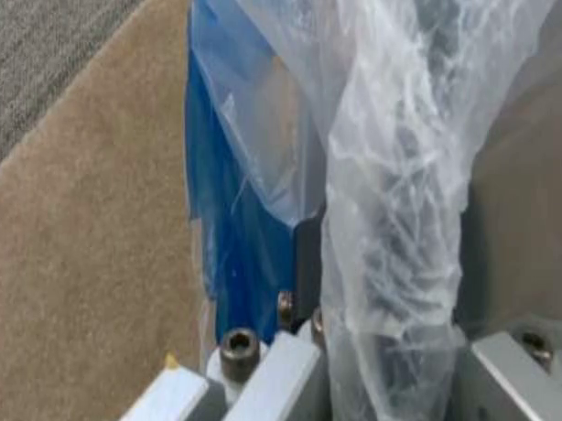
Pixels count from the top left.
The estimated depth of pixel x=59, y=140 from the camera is 44 cm.
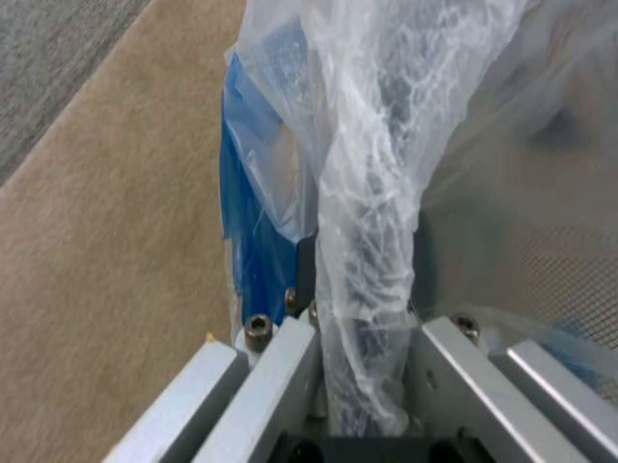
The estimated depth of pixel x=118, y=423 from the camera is 32 cm.
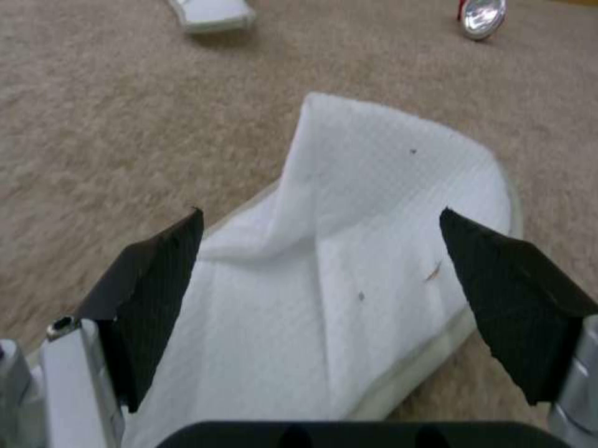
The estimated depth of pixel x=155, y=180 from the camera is 18 cm.
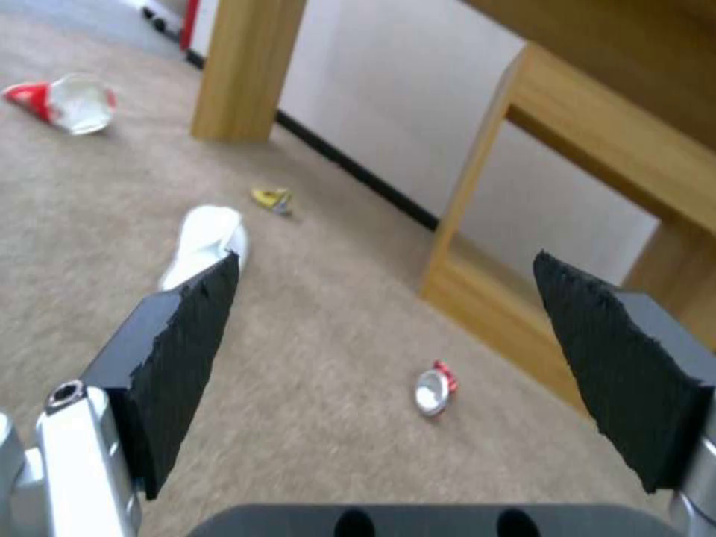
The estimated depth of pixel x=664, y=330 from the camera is 8 cm.
